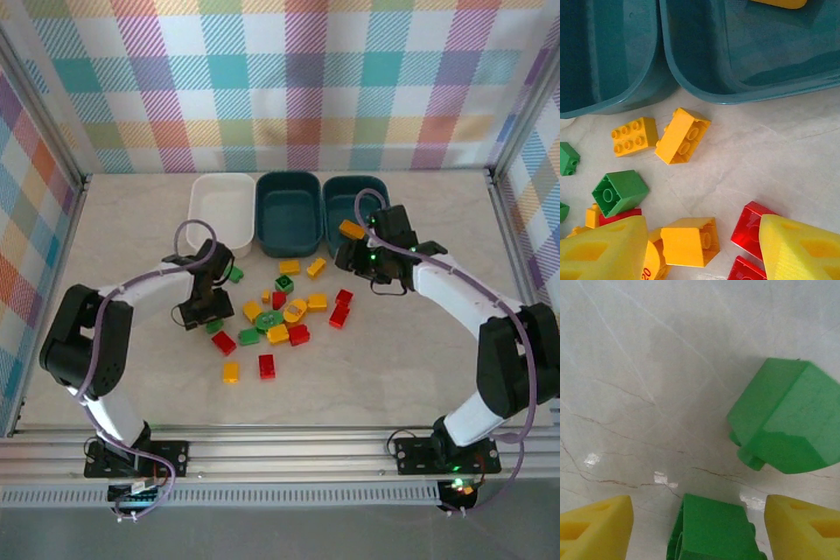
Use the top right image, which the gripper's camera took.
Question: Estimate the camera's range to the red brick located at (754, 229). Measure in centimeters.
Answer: The depth is 17.1 cm.

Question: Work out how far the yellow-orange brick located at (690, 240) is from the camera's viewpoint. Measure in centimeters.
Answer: Roughly 18.7 cm.

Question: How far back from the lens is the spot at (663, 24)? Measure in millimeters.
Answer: It's roughly 160 mm from the lens.

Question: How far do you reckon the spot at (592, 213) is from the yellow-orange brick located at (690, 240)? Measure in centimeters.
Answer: ~12.5 cm

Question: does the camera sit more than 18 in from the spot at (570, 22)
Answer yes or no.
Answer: No

